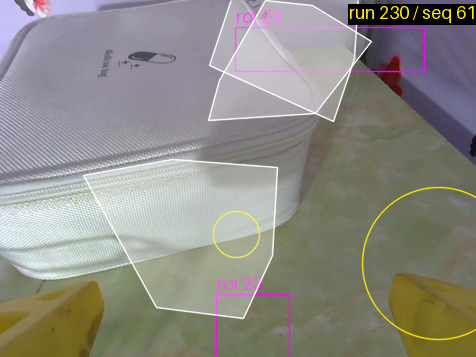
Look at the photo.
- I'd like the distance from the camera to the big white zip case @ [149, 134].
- roughly 15.0 cm
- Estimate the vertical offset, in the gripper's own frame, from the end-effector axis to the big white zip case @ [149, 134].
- up 3.0 cm
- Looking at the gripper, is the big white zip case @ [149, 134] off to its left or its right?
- left
